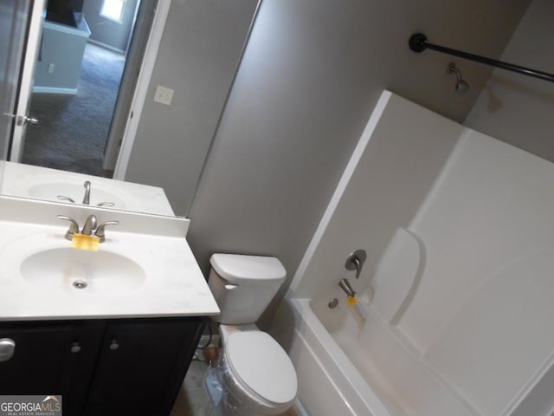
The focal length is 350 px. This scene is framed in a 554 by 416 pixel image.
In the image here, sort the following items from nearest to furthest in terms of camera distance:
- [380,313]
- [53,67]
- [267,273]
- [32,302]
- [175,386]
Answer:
[32,302], [53,67], [175,386], [267,273], [380,313]

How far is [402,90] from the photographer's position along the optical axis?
1829 mm

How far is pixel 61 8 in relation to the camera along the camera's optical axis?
1.15 metres

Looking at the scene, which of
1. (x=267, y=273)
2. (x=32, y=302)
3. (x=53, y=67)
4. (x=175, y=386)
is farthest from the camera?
(x=267, y=273)

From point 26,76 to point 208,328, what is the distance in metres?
1.47

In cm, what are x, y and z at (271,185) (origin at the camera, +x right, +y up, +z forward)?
(-3, 11, 177)

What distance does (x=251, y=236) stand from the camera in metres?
1.86

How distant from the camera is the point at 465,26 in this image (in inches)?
73.2

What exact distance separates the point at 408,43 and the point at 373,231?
3.43ft

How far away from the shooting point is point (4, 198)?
125 centimetres

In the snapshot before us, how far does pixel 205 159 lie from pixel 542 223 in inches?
66.6

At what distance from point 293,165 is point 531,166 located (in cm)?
125

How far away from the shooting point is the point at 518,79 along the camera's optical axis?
6.54 feet

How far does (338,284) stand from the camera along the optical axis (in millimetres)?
2240

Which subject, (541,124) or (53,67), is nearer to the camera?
(53,67)

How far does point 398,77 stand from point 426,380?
167 centimetres

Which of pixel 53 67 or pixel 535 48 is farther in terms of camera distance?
pixel 535 48

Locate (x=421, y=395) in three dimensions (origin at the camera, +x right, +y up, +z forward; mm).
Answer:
(819, -1065, 2008)

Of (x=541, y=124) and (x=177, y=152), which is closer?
(x=177, y=152)

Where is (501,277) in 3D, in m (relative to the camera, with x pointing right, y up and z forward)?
(1.20, -0.37, 1.88)

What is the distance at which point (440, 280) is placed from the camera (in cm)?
214

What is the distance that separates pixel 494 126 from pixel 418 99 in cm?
55

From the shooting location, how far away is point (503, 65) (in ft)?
5.25
